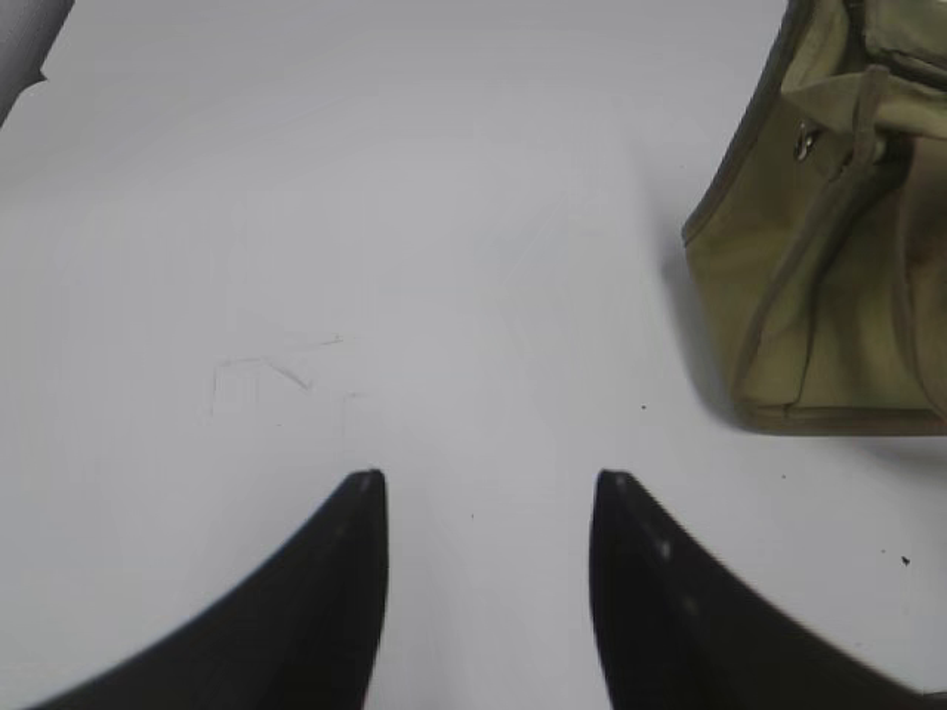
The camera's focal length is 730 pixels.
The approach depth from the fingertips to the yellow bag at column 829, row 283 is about 25.9 cm.
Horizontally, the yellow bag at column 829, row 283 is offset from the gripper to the right.
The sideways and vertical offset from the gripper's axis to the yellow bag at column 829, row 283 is 17.7 cm right and 3.5 cm down.
